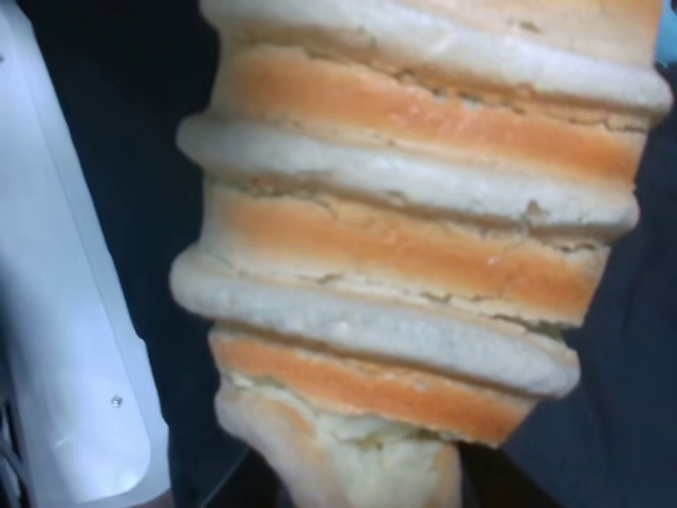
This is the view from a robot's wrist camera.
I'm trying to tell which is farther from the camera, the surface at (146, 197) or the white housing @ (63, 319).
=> The white housing @ (63, 319) sits farther back.
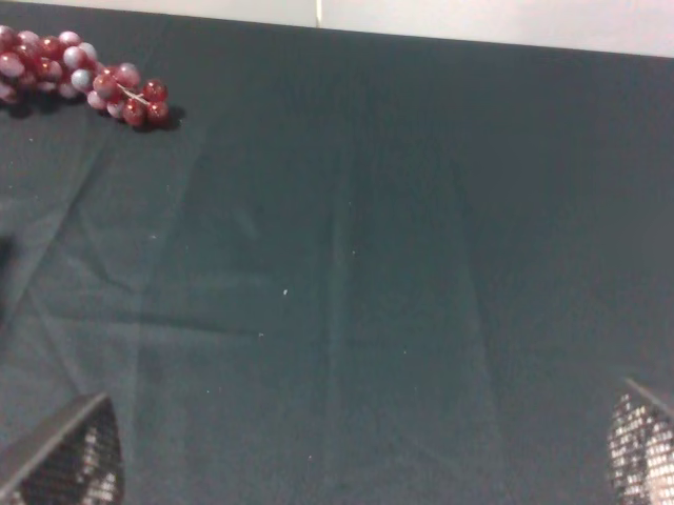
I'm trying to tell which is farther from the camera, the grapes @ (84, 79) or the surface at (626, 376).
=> The grapes @ (84, 79) sits farther back.
